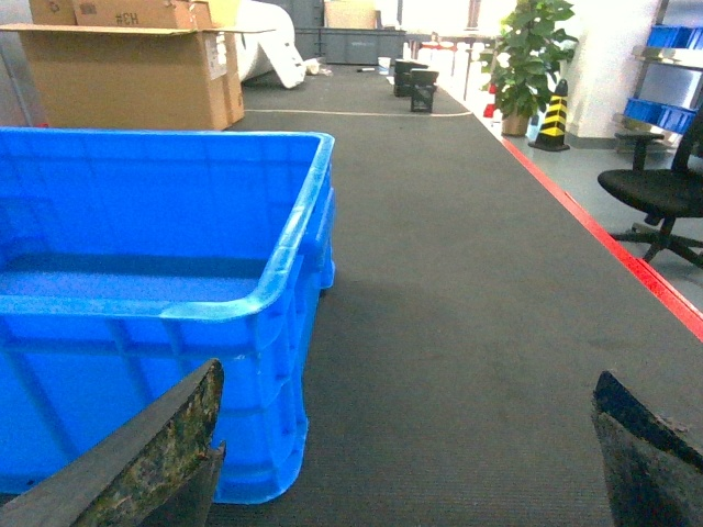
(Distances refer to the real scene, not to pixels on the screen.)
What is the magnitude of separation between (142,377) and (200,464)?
17.2cm

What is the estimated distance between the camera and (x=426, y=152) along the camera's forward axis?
105.0 centimetres

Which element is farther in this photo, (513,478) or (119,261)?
(119,261)

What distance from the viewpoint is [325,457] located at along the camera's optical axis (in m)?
0.33

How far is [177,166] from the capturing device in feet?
1.61

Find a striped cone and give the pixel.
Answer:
[550,114]

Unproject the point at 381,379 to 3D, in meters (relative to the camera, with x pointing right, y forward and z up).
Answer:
(0.019, 0.400, -0.097)

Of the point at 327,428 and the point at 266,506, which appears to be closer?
the point at 266,506

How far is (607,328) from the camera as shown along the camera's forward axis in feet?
1.54

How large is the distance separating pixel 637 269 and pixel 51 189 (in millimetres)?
732

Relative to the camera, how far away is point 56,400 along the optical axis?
246mm

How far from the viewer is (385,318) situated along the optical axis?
48.0cm

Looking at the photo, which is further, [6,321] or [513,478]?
[513,478]

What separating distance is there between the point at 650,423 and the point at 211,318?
176 millimetres

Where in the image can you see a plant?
(527, 54)

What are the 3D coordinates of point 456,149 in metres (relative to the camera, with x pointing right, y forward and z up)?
(0.231, 1.068, 0.300)

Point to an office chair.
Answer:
[659, 192]

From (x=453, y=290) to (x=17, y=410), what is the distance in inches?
16.62

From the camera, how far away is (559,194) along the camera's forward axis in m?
0.80

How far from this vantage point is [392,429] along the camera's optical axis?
0.35m
